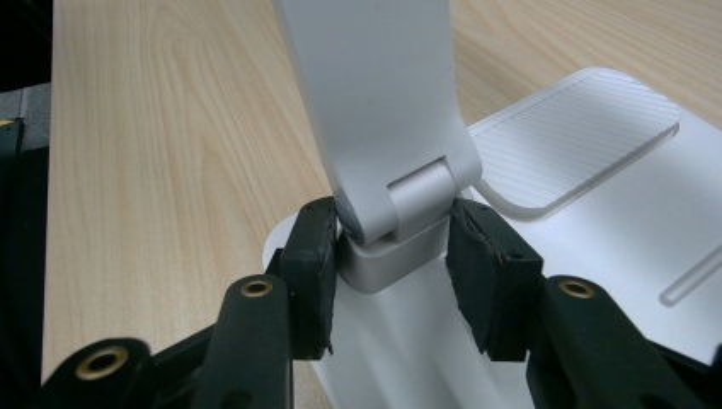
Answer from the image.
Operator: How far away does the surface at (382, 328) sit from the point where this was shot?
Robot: about 4.0in
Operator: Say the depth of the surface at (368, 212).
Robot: about 3.0in
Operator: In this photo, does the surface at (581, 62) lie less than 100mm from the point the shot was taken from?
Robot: no
